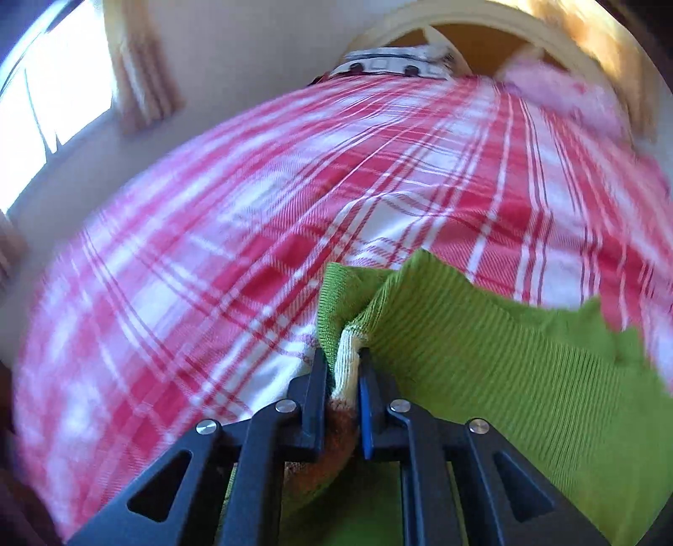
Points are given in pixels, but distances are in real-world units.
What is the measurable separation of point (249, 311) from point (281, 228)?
0.09 m

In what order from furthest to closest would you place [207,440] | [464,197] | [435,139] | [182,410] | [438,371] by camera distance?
[435,139]
[464,197]
[182,410]
[438,371]
[207,440]

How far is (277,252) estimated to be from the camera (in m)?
0.21

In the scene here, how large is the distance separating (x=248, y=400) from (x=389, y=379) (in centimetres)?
9.3

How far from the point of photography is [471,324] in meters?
0.13

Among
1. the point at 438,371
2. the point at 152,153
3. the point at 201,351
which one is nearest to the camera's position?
the point at 438,371

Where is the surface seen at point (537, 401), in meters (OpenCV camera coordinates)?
(0.105, 0.060, 0.099)

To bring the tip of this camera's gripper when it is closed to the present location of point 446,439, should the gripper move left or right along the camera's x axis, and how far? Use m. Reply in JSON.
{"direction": "right", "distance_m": 0.031}

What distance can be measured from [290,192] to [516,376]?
0.26m

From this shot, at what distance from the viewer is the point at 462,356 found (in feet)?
0.39

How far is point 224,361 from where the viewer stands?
0.15 meters

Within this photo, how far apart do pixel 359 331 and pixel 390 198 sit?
156 millimetres

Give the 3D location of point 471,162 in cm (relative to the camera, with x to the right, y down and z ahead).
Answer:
(16.5, -15.9, 26.7)

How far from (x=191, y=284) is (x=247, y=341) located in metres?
0.09

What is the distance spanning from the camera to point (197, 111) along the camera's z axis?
106.9 centimetres

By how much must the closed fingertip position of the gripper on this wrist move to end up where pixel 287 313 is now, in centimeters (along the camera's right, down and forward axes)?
(-3.6, -2.0, 4.2)

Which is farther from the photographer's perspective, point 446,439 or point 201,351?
point 201,351

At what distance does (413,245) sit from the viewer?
0.625 ft

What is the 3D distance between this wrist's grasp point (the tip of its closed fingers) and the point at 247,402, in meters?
0.07

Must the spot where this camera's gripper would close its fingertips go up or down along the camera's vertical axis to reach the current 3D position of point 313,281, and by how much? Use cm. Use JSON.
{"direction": "up", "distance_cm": 4.2}

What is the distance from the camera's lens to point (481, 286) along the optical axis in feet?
0.53

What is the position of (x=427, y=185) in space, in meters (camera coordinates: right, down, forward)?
(0.088, -0.104, 0.237)

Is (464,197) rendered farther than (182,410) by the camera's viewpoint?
Yes

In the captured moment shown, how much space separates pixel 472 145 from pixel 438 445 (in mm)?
388

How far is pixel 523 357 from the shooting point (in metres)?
0.12

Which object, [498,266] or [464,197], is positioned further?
[464,197]

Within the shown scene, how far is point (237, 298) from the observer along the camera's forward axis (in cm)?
18.5
